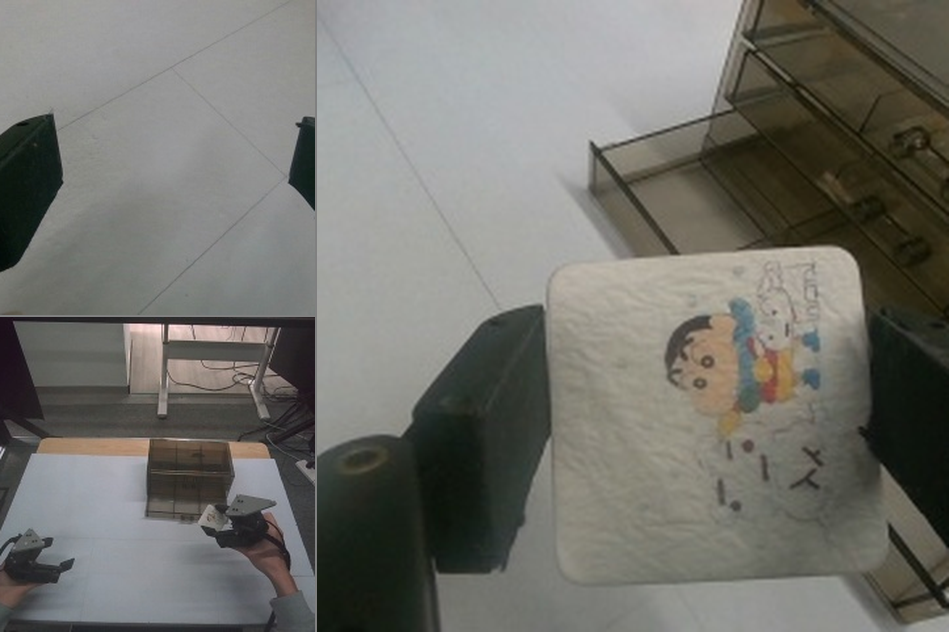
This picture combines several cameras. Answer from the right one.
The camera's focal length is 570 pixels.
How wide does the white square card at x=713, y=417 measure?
My estimate is 4.9 centimetres.
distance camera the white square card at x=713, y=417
Roughly 8.6 centimetres from the viewpoint.
